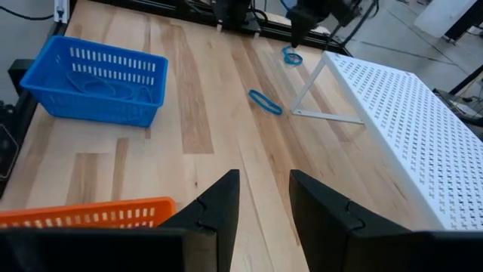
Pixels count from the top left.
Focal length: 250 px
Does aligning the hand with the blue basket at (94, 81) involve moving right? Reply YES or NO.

NO

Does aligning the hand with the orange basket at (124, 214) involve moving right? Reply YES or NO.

NO

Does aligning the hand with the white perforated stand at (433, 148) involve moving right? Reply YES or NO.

YES

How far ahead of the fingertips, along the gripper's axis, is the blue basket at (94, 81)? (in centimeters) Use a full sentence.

To be level with the blue basket at (94, 81), the gripper must still advance 29.1 centimeters.

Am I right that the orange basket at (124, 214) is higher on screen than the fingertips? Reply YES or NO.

NO.

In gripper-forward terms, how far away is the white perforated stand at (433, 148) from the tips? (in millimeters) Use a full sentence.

In the gripper's forward direction, the gap from the tips to the white perforated stand at (433, 148) measures 194 millimeters.

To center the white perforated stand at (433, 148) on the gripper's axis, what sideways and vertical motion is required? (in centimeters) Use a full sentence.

The in-plane displacement from the gripper axis to the white perforated stand at (433, 148) amounts to 23.6 centimeters to the right and 6.8 centimeters down.

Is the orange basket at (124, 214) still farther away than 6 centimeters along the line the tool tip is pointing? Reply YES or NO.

YES

